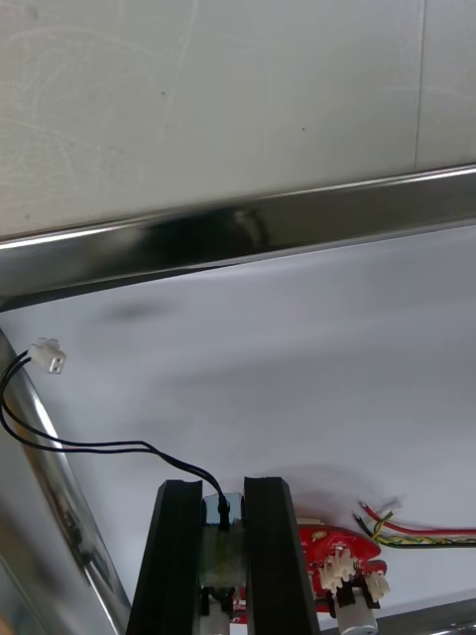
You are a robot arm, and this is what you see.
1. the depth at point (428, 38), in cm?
Looks like 9.6 cm.
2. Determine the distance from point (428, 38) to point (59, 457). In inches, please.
They're about 6.5 in apart.
